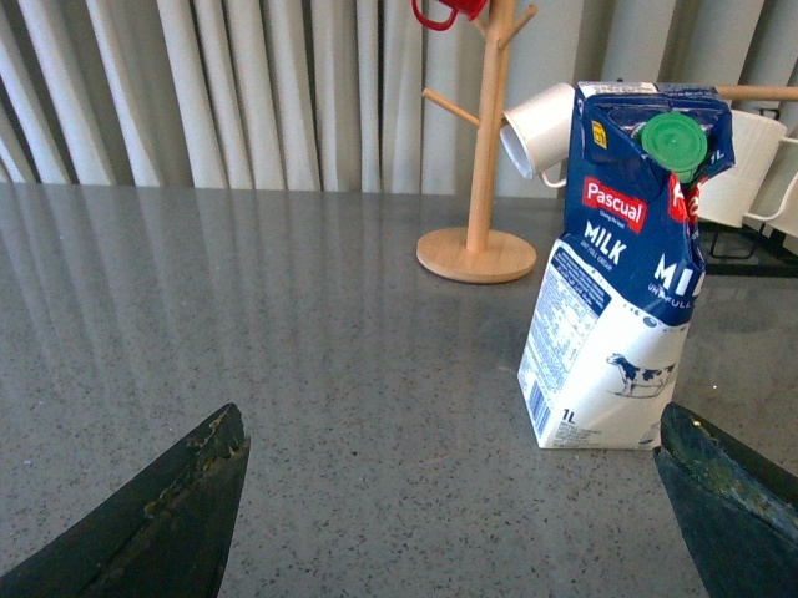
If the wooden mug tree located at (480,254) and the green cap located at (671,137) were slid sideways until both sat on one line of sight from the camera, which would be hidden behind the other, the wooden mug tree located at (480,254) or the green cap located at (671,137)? the wooden mug tree
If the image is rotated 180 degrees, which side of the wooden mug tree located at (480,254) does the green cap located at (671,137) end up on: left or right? left
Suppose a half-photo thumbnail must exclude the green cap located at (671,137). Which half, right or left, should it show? left
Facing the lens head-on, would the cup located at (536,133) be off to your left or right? left
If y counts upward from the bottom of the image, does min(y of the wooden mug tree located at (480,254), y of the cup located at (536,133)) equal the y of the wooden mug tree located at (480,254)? yes
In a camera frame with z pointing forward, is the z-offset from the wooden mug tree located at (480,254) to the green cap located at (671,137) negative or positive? negative
